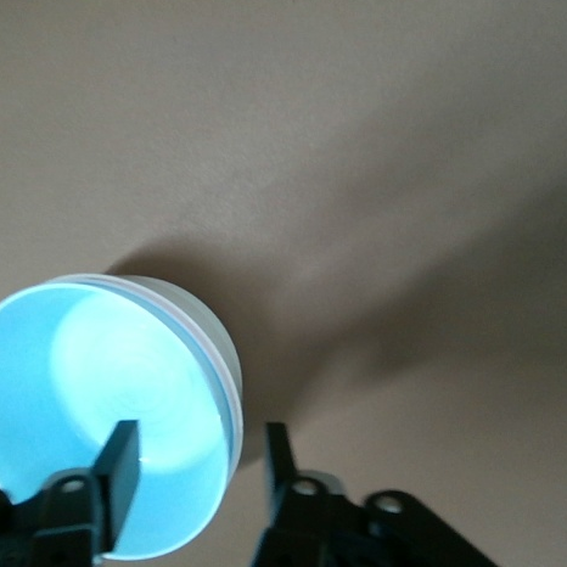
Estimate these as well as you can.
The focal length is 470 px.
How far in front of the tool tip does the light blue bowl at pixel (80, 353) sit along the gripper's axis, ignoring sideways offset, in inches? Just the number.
3.1
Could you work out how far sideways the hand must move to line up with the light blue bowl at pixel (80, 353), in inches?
2.6 to the left
